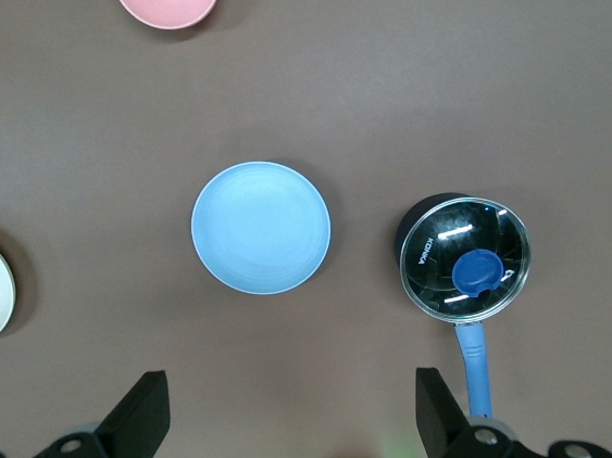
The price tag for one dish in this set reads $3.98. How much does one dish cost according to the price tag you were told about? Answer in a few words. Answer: It costs $3.98.
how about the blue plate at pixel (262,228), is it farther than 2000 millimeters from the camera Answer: Nope
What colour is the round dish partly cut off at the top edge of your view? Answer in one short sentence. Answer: The dish at the top edge is pink.
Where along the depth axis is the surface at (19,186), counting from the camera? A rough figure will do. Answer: 631 millimeters
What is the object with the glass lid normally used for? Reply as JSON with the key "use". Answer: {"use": "cooking food"}
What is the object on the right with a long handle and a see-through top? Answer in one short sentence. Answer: It is a cooking pan with a lid on it.
